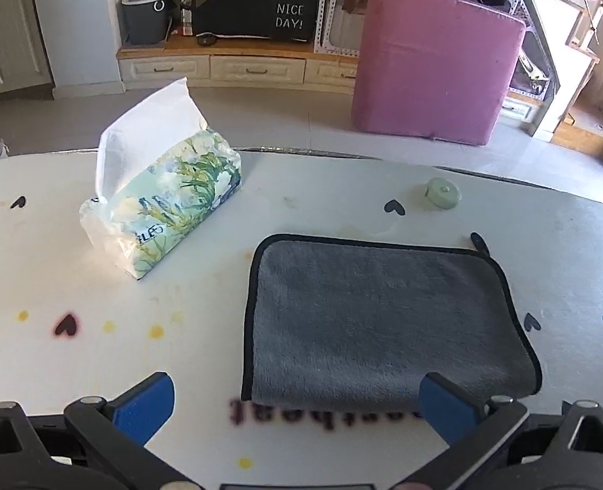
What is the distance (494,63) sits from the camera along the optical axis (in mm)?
1547

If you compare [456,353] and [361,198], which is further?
[361,198]

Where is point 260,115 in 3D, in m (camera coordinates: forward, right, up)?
(1.812, -0.191, 0.621)

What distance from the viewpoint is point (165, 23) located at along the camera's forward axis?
5.677 feet

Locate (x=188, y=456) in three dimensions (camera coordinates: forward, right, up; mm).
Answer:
(285, -96, -175)

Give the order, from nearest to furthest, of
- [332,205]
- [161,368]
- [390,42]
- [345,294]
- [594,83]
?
[161,368] → [345,294] → [332,205] → [390,42] → [594,83]

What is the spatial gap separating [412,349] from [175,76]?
1.943 m

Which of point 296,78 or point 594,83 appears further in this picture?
point 594,83

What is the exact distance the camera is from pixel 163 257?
1.326 feet

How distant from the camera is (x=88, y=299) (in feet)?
1.191

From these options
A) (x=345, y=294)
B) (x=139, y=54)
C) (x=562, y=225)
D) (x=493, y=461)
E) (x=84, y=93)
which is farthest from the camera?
(x=84, y=93)

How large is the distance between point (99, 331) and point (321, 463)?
0.799 ft

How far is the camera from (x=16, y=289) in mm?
357

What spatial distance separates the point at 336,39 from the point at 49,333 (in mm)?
1830

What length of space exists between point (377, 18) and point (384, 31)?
0.066m

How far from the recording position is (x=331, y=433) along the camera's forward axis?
31.2cm

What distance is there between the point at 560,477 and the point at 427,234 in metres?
0.432

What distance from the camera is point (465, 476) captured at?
0.061m

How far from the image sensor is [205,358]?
0.343 meters

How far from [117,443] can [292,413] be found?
0.890ft

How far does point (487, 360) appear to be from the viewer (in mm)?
346

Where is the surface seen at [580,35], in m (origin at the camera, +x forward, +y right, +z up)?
(1.520, 1.510, 1.195)

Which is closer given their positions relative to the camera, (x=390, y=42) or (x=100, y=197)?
(x=100, y=197)
